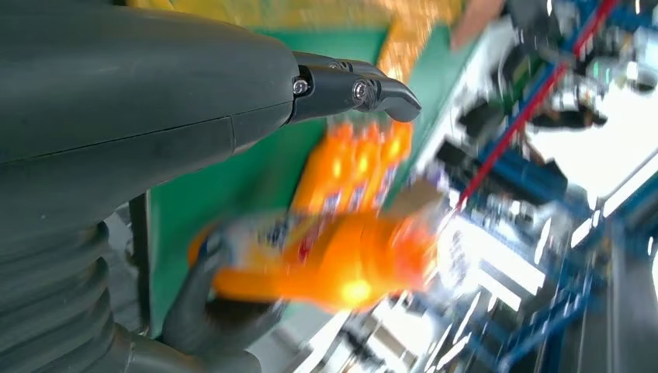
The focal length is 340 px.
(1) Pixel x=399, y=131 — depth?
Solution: about 628 millimetres
